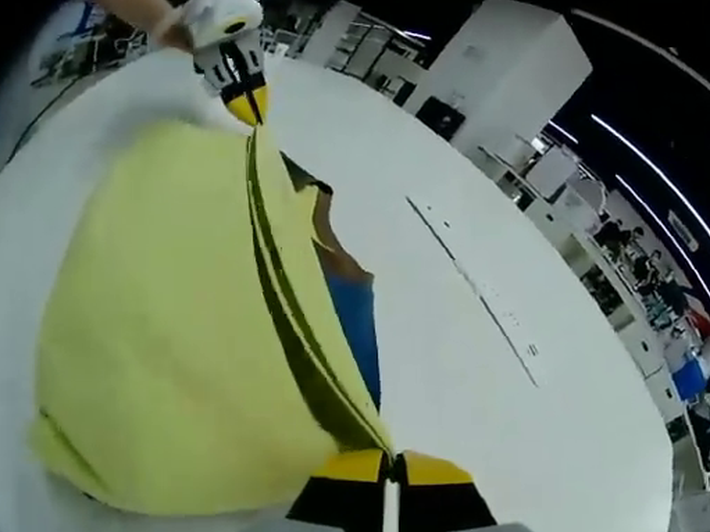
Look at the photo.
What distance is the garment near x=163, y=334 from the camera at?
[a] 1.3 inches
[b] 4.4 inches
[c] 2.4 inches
[b]
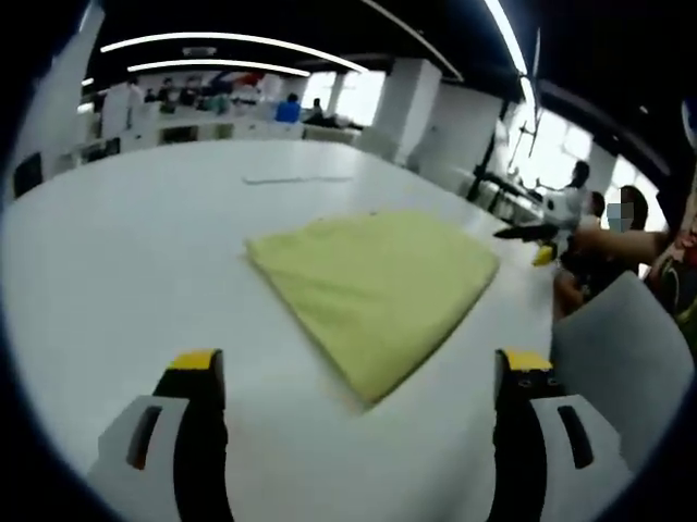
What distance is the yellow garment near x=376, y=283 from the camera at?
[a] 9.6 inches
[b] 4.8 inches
[a]
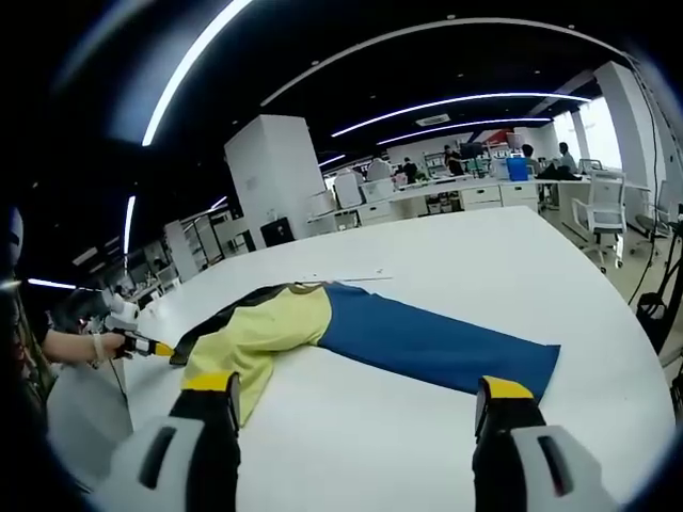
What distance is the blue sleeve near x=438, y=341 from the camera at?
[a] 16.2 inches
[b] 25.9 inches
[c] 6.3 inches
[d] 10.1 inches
[d]
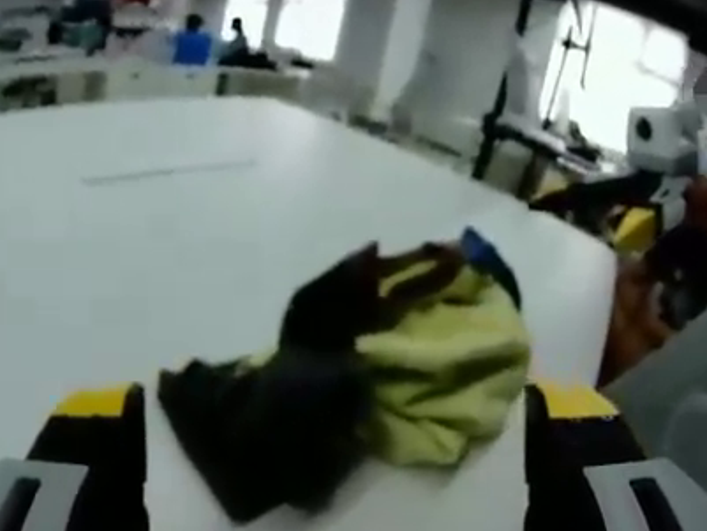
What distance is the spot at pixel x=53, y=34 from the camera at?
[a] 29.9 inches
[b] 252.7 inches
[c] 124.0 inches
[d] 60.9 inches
[c]
